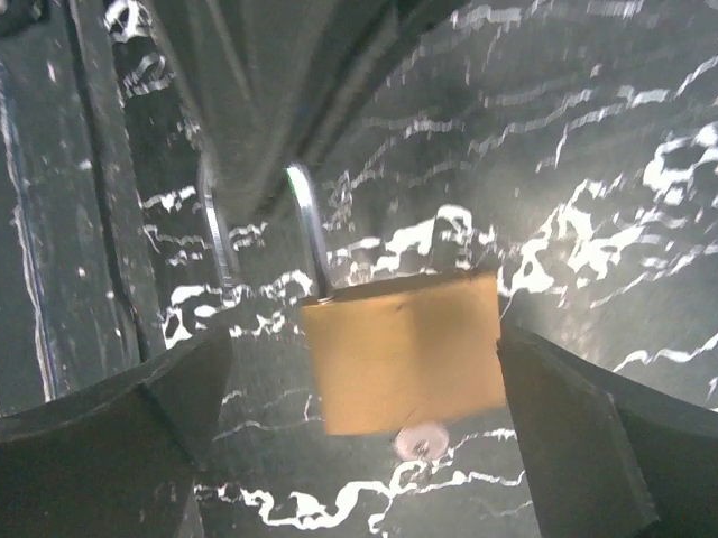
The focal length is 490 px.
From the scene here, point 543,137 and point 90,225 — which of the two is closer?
point 543,137

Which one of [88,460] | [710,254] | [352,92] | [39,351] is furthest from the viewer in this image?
[39,351]

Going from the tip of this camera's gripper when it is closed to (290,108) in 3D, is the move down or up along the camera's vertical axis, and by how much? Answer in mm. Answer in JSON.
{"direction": "up", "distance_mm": 64}

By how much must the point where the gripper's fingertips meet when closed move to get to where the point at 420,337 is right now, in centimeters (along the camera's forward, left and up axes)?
(0.9, -1.8, -0.2)

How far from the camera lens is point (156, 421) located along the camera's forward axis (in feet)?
0.32

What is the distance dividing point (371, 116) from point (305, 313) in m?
0.17

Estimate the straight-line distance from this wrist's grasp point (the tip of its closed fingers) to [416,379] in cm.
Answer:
2.6

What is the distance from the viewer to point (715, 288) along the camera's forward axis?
0.795 ft

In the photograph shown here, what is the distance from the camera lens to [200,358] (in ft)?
0.40

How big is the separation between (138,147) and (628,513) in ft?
1.15

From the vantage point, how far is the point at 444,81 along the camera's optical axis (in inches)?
11.08

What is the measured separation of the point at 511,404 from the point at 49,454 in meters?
0.11

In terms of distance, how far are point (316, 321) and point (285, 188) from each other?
44mm

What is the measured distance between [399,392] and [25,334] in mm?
331

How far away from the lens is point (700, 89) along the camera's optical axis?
0.24 m

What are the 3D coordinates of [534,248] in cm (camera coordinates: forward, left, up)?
(26.7, -9.7, 1.1)

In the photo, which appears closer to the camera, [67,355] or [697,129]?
[697,129]

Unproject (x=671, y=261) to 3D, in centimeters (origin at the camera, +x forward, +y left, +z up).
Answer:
(24.8, -16.3, 0.4)

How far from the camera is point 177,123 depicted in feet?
1.08

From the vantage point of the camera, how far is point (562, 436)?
0.331 ft

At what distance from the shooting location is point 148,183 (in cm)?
33.7

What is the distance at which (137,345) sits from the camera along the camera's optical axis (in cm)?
34.2

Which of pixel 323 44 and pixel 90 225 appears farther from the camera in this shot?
pixel 90 225

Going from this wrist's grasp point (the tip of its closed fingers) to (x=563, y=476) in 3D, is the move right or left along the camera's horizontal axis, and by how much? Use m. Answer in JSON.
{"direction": "right", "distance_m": 0.041}

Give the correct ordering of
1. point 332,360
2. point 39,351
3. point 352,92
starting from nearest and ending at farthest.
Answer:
point 352,92, point 332,360, point 39,351

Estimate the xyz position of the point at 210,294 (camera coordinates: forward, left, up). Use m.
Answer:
(0.323, 0.098, -0.017)

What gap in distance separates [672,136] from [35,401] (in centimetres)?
45.0
